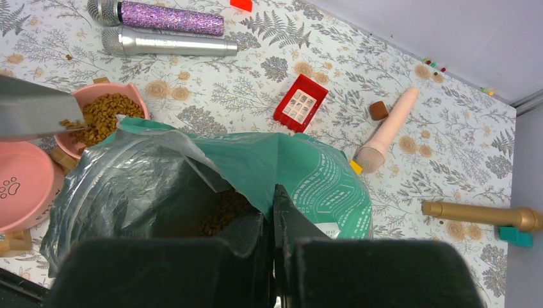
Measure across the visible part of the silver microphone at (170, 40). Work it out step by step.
True size ≈ 22.8 cm
Edge pixels: (102, 40), (234, 41)
Apparent size = √((234 - 102)² + (41 - 40)²) = 132 px
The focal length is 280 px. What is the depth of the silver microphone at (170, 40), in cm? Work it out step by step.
Depth = focal length × true size / apparent size = 280 × 22.8 / 132 = 48.4 cm
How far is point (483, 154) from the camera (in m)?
0.593
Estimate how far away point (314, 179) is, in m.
0.180
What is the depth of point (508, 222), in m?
0.510
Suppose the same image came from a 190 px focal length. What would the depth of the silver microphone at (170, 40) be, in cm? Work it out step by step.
Depth = focal length × true size / apparent size = 190 × 22.8 / 132 = 32.8 cm
